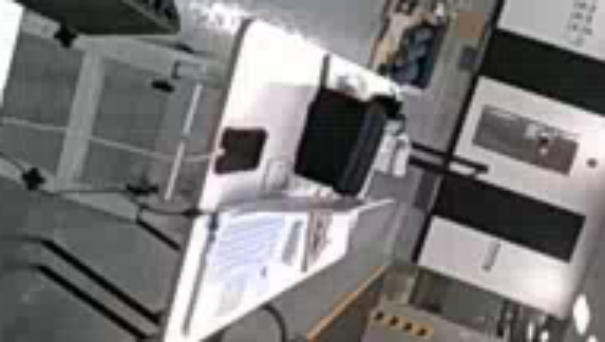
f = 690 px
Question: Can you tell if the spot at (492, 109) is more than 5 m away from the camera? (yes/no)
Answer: Yes

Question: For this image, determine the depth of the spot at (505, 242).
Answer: Looks like 8.98 m.

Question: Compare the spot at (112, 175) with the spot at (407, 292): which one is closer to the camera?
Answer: The closer one is the spot at (112, 175).

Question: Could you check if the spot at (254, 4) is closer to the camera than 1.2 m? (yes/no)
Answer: No

